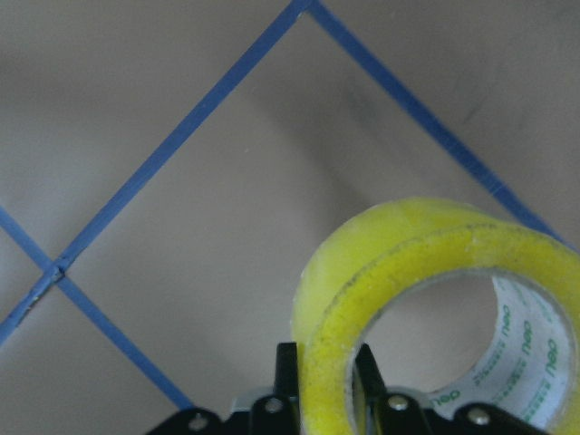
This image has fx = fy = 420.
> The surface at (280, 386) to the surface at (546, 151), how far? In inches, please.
about 8.5 inches
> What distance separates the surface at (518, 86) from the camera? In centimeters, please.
about 24.7 centimeters
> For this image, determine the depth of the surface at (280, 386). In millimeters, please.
about 126 millimeters
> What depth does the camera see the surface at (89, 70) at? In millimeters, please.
about 271 millimeters
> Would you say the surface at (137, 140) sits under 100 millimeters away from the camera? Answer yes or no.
no
